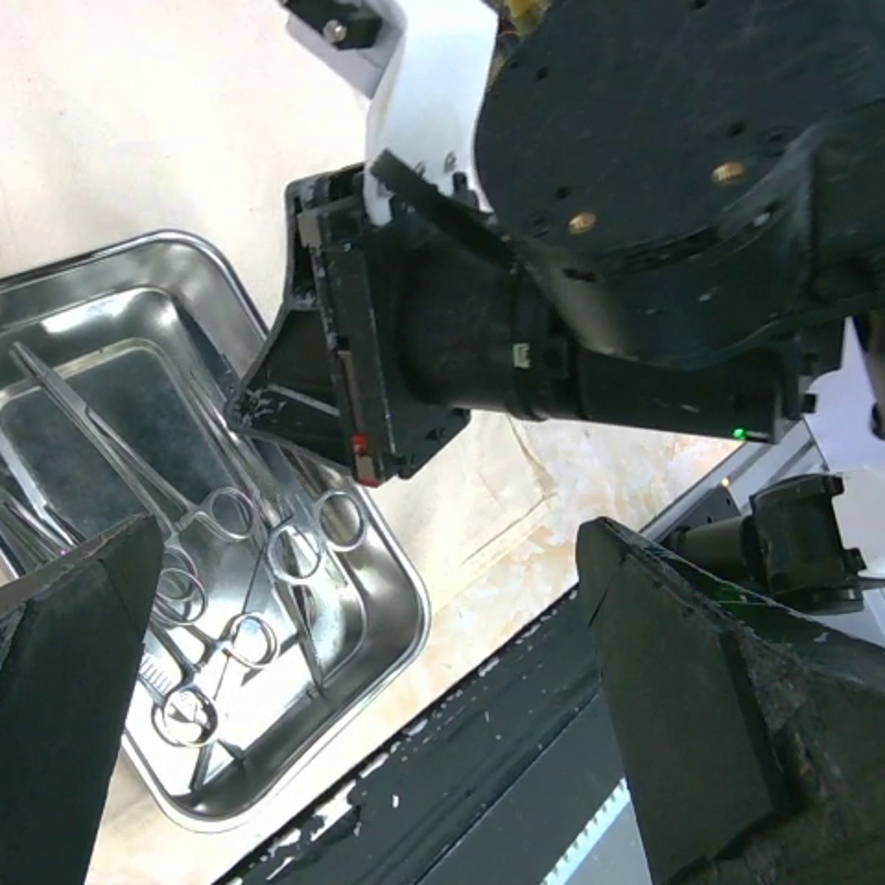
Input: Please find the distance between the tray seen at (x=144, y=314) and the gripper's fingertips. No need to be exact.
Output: About 264 millimetres
